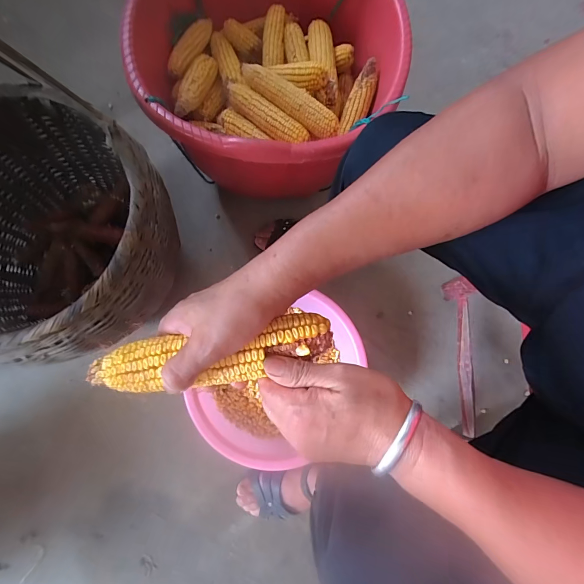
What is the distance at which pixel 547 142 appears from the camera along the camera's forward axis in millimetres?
209

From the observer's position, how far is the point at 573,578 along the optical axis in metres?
0.183

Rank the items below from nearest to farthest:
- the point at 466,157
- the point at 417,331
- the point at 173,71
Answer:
the point at 466,157, the point at 173,71, the point at 417,331

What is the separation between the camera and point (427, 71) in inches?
35.34

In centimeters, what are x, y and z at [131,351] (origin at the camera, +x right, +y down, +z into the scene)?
(-12.8, 4.7, 25.3)

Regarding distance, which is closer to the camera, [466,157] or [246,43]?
[466,157]

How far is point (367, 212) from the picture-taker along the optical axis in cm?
22.6

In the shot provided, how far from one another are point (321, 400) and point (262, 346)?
6.1 cm

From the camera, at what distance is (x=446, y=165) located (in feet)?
0.715

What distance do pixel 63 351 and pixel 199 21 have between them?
0.658 metres

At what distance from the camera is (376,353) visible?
721 mm

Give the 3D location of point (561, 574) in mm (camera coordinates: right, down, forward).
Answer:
(156, 163, 184)

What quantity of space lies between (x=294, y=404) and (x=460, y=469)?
0.384 ft

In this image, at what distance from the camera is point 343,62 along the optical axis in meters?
0.671

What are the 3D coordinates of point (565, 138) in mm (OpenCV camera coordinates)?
(173, -97, 201)

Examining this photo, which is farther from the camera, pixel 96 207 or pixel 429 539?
pixel 96 207

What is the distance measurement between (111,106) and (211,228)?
16.20 inches

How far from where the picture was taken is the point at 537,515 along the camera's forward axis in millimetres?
195

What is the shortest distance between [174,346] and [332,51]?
0.681 meters

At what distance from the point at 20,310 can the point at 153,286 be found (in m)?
0.359

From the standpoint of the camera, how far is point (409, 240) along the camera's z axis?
0.239 metres

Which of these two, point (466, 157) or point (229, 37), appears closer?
point (466, 157)

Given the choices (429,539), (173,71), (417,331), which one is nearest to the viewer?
(429,539)
